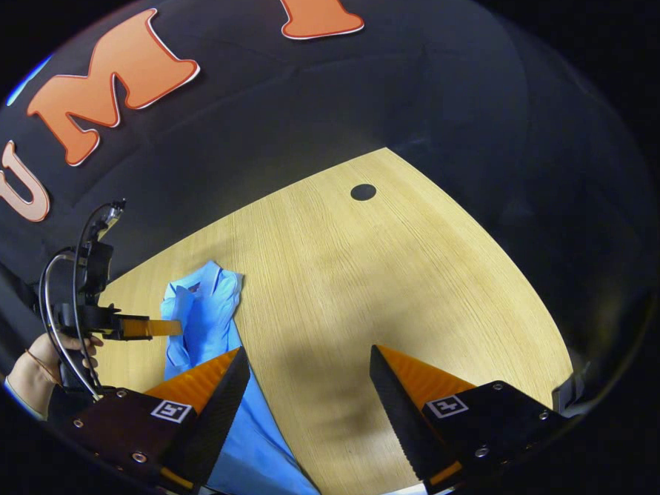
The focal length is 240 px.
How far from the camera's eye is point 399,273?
13.40 inches

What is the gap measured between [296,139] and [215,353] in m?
0.502

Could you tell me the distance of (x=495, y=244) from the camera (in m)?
0.310

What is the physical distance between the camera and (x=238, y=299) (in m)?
0.386

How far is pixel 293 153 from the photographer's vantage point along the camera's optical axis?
49.7 centimetres

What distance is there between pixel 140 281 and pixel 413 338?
2.316ft

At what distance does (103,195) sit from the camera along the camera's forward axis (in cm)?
34.9

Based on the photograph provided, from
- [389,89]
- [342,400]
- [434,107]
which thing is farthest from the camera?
[434,107]

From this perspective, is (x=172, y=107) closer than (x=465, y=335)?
No

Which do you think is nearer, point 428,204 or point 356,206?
point 428,204

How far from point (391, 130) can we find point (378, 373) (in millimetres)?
585

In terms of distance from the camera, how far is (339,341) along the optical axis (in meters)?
0.298

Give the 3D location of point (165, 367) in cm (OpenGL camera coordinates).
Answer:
(-30.4, -26.1, -31.8)

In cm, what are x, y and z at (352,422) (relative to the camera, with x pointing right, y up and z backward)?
(3.6, -24.2, -21.7)

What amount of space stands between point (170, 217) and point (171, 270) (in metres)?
0.156

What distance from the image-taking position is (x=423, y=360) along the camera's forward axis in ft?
0.816

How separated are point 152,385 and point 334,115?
747 mm

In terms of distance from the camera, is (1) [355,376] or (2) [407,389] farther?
(1) [355,376]

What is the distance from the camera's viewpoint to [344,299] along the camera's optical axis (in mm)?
340

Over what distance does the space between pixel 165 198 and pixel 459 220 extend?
24.32 inches

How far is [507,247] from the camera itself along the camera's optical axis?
2.409 feet

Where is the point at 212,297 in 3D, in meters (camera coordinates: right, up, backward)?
(-0.216, -0.106, -0.393)

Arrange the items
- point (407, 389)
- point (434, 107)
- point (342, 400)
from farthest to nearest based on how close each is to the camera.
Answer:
point (434, 107) > point (342, 400) > point (407, 389)
